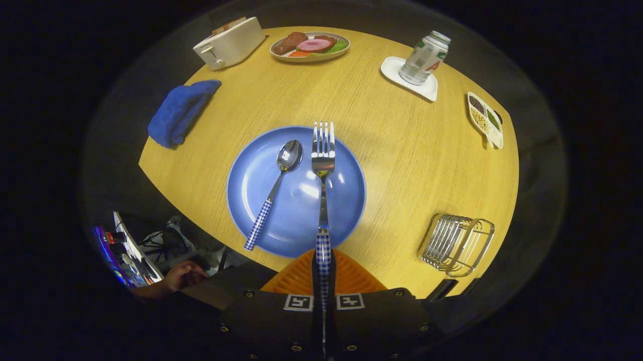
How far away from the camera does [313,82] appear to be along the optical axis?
254 mm

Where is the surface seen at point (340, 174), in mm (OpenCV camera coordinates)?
(20, -20, 221)

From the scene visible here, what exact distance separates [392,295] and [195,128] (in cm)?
42.8

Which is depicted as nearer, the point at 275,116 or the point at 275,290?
the point at 275,290

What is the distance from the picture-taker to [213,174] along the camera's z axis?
241 millimetres

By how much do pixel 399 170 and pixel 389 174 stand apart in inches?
0.77

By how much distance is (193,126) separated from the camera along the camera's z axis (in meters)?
0.253

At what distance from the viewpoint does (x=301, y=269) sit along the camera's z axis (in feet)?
0.345

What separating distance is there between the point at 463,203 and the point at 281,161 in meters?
0.340

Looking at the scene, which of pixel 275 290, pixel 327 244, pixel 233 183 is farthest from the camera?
pixel 233 183

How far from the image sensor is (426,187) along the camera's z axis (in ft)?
0.794

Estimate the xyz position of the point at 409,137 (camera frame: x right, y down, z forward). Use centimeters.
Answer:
(14.9, -10.2, 25.4)

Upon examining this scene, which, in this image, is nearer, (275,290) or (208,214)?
(275,290)

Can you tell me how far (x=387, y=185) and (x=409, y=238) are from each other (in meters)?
0.113

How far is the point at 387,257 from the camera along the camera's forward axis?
0.241m

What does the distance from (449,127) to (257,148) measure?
37.0 cm

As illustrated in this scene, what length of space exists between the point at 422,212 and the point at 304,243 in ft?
0.646

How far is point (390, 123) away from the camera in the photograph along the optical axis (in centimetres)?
25.6

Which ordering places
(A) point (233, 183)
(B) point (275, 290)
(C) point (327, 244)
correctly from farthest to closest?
1. (A) point (233, 183)
2. (C) point (327, 244)
3. (B) point (275, 290)

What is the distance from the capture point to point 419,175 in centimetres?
24.6

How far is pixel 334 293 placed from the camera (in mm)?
76

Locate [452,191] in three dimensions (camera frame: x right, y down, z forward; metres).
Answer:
(0.237, 0.009, 0.241)
